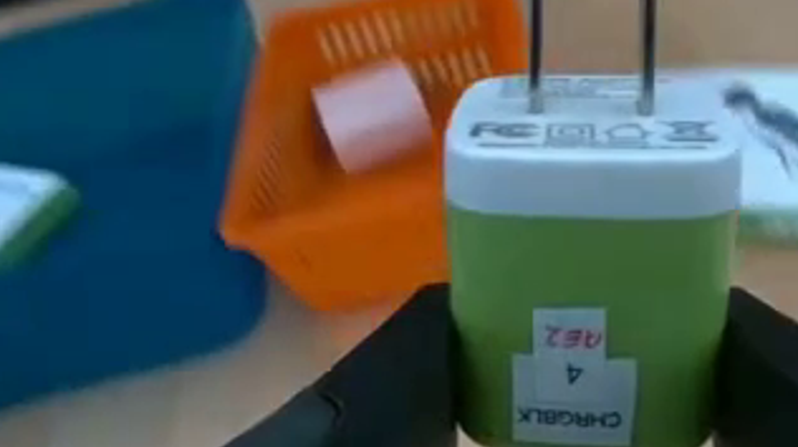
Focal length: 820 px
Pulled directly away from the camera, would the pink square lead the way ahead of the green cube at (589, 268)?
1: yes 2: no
1
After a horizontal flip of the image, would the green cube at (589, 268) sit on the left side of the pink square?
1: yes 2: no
1
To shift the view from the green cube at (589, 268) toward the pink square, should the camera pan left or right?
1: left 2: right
1
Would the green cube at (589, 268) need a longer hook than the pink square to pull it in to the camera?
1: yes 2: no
2
